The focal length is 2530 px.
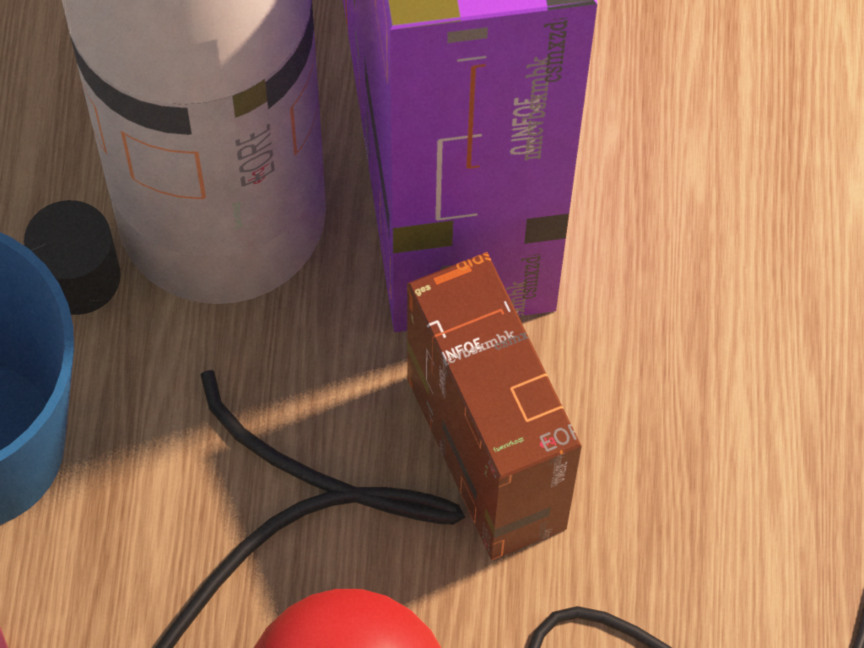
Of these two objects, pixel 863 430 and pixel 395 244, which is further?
pixel 863 430

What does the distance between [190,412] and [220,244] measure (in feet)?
0.217

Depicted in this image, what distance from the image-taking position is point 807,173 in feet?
3.028

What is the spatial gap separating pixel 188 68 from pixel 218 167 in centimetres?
6.5

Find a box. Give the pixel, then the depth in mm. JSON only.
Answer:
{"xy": [490, 406], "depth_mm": 796}

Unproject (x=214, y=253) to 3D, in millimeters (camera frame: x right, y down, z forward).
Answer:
(-74, -24, 861)

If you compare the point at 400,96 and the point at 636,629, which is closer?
the point at 400,96

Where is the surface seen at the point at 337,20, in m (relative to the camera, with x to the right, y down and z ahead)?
(-0.036, -0.114, 0.946)

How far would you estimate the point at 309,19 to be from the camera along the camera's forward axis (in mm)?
777

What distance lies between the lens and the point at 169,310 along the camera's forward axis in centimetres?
89.9

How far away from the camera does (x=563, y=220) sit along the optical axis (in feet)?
2.724

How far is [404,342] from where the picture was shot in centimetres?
89.5

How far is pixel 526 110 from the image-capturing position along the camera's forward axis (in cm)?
75.5

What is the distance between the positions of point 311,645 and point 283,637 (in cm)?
1.2

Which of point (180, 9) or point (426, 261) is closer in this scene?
point (180, 9)

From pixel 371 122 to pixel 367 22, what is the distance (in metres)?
0.061

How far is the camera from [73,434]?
0.880 meters

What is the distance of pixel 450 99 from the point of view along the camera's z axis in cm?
74.2
